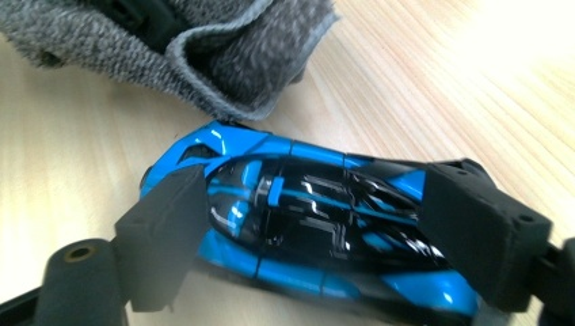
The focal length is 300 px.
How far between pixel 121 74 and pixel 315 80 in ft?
0.355

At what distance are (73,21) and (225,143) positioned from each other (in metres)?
0.079

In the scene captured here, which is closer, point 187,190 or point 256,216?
point 187,190

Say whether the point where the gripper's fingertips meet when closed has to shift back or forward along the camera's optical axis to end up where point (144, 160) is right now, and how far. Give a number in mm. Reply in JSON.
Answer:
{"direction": "forward", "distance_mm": 44}

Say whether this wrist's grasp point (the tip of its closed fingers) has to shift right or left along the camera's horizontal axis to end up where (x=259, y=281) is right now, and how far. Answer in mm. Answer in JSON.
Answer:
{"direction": "left", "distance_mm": 19}

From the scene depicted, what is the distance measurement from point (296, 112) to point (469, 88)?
0.371 feet

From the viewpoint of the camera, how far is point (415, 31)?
0.212 m

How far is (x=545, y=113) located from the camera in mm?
179

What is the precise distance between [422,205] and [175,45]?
0.365 ft

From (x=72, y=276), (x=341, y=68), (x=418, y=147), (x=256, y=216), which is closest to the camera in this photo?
(x=72, y=276)

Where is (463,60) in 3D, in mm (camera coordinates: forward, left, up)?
(199, -120, 69)

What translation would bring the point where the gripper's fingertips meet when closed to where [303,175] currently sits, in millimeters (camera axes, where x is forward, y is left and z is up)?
(8, 2, 1)

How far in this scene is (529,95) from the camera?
7.31 inches

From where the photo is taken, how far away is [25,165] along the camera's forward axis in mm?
154

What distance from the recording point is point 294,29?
11.7cm

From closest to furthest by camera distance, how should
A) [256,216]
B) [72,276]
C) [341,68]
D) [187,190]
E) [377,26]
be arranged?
[72,276] < [187,190] < [256,216] < [341,68] < [377,26]

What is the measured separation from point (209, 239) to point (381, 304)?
67 millimetres

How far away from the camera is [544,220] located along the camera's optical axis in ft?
0.201

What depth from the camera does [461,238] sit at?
0.075m

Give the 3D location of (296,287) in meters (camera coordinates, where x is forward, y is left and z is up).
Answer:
(0.108, -0.003, -0.046)

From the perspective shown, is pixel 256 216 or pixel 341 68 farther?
pixel 341 68

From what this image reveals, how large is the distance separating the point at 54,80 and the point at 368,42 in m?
0.205

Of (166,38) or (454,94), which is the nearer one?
(166,38)

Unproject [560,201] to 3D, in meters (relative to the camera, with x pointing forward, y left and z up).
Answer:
(0.152, -0.142, -0.020)

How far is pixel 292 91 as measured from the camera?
182 millimetres

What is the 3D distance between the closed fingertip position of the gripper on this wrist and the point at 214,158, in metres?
0.039

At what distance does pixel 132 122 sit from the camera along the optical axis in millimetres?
168
